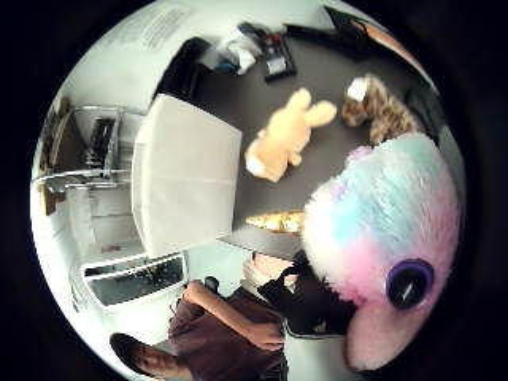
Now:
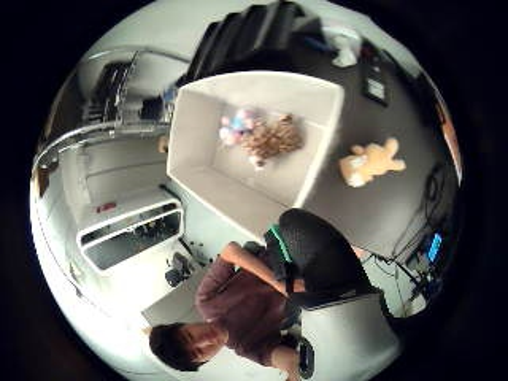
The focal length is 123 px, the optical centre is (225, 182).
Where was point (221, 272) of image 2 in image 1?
[185, 311]
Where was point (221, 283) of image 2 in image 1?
[185, 322]
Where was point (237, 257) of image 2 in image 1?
[197, 297]
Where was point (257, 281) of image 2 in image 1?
[227, 326]
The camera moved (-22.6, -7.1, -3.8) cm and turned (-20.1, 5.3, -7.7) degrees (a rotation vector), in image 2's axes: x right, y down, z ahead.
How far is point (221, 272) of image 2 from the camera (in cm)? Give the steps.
Same point in image 1: (185, 311)
Lens distortion: too large to triangulate
Estimated depth ~ 48.8 cm
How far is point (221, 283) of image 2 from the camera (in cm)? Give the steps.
Same point in image 1: (185, 322)
Lens distortion: too large to triangulate
Estimated depth ~ 47.2 cm
